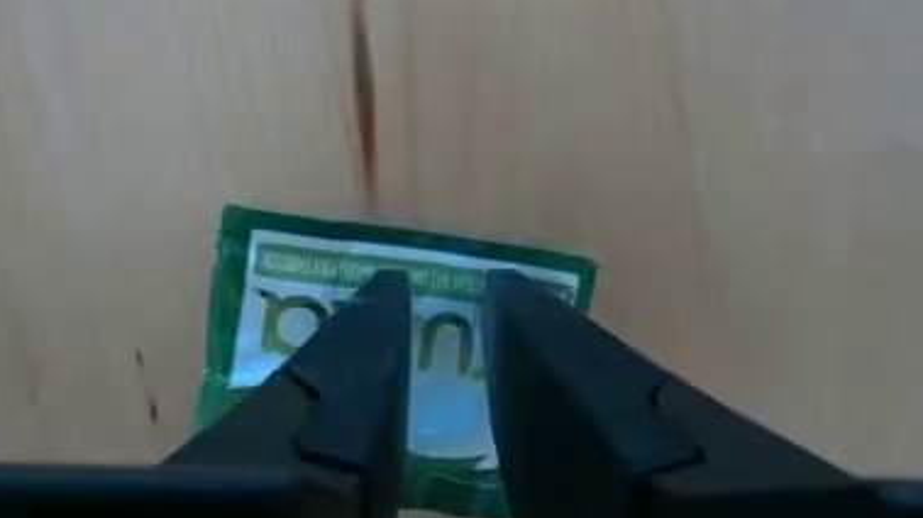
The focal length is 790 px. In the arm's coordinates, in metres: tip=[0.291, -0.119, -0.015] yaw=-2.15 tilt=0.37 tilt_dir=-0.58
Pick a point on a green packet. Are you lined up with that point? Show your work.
Green packet: pixel (294, 260)
Where the gripper would land: (419, 306)
Error right in the picture ≈ -0.017 m
Error up in the picture ≈ 0.007 m
Picture right, in the arm's axes = (cos(yaw), sin(yaw)) = (cos(-2.15), sin(-2.15)) = (-0.547, -0.837)
Picture up, in the arm's axes = (-sin(yaw), cos(yaw)) = (0.837, -0.547)
Move = error right × picture right + error up × picture up = -0.017 × (-0.547, -0.837) + 0.007 × (0.837, -0.547) = (0.015, 0.010) m
Goal = tip + move = (0.291, -0.119) + (0.015, 0.010) = (0.306, -0.109) m
Length of the move = √(0.015² + 0.010²) = 0.018 m
Lined up (within 0.02 m)? 0.018 < 0.02, so yes
